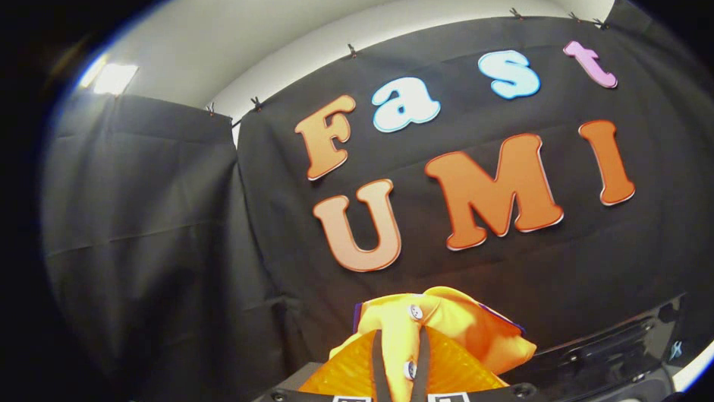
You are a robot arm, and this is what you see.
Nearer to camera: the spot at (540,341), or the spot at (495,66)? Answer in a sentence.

The spot at (540,341) is the nearer one.

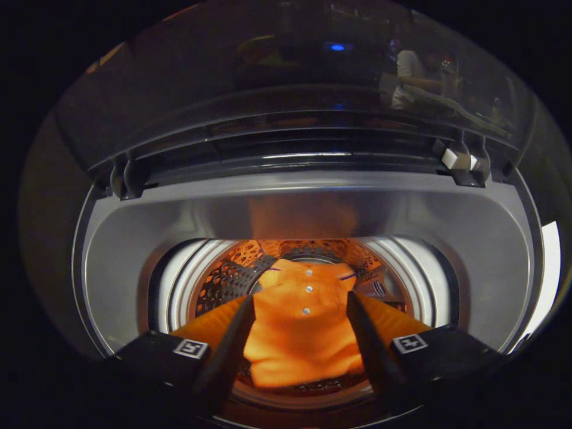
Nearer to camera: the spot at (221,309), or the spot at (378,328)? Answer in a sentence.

The spot at (378,328) is the nearer one.

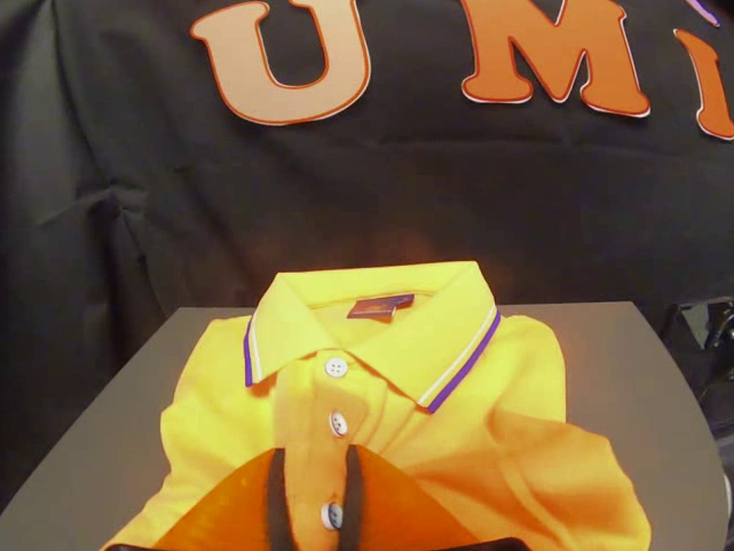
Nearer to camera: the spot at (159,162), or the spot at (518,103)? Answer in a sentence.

The spot at (518,103) is the nearer one.

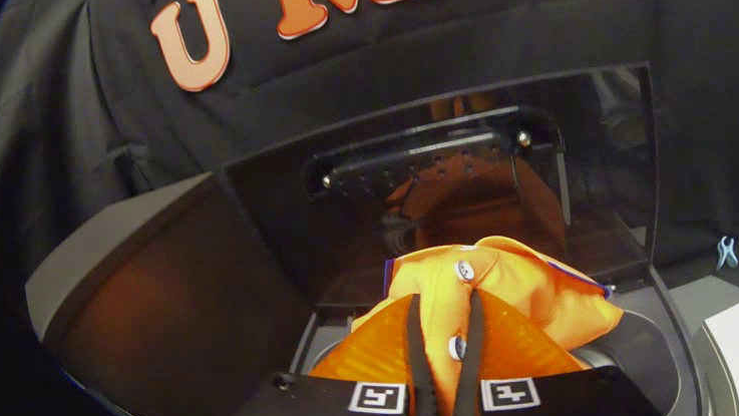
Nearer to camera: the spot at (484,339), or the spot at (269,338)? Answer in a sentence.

The spot at (484,339) is the nearer one.

